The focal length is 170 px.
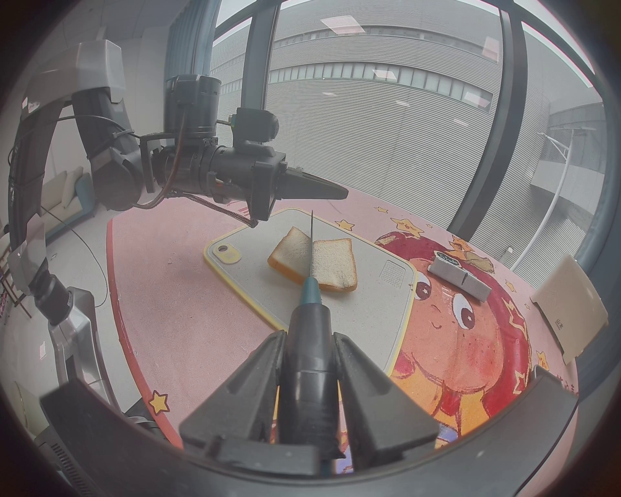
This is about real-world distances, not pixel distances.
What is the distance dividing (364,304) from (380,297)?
0.026 metres

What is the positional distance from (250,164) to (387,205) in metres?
0.425

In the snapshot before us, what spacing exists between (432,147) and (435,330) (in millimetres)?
843

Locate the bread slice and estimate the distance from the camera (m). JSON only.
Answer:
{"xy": [318, 261], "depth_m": 0.207}

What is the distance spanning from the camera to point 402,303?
18.5cm

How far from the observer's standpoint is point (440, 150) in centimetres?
59.4

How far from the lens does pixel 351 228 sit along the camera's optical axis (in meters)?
0.314

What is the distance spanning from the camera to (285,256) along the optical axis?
7.97 inches

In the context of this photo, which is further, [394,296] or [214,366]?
[394,296]

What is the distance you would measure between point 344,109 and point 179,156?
3.214ft

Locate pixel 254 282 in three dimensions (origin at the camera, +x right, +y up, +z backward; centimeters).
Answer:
(-6.2, -3.8, -18.3)

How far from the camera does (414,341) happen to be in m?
0.150

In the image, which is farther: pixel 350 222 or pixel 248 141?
pixel 350 222

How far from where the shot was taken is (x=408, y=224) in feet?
1.237

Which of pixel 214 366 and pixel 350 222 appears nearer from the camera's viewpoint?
pixel 214 366

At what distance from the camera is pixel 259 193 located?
143 mm

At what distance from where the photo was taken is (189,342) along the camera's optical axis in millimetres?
121

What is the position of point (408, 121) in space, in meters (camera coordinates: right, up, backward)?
(0.469, 0.608, -0.616)
